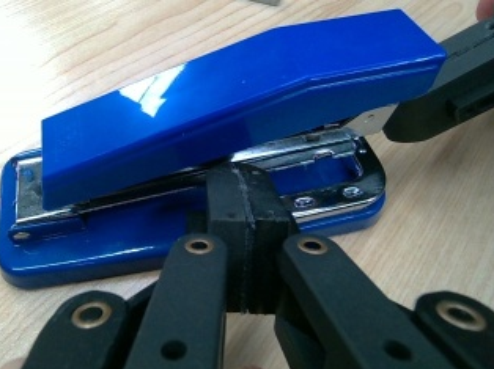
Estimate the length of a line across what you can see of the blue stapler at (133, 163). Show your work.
Actual size ≈ 12.2 cm
Opposite edges: (0, 189), (377, 117)
Apparent size = √((377 − 0)² + (189 − 117)²) = 384 px
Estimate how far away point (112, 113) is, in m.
0.094
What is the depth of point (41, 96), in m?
0.155
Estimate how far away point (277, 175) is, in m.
0.114
